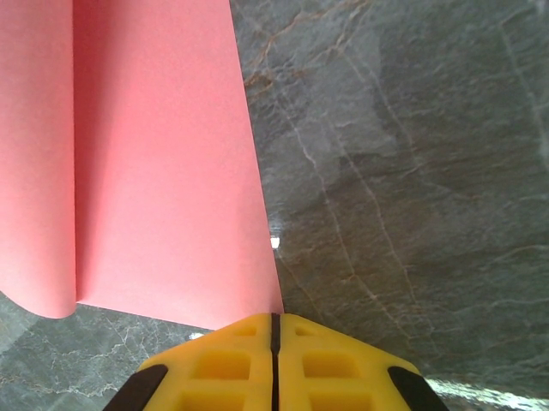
Which is the closer of the two, the spot at (33,118) or the spot at (142,306)?
the spot at (33,118)
Is the spot at (14,86) or is the spot at (203,303) the farther one from the camera?
the spot at (203,303)
Camera-to-spot at (328,223) range (cm)?
7.6cm
what is distance of the spot at (188,86) to the camera
In cm, please.
7.7cm
